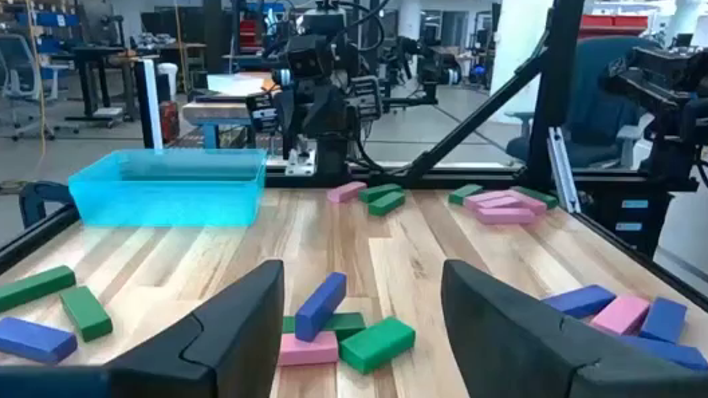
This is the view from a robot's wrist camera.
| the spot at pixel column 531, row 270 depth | 50.7 cm. |
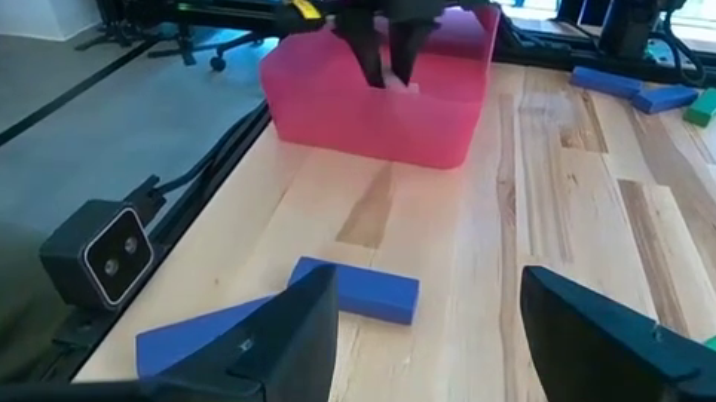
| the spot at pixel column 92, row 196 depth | 168.5 cm. |
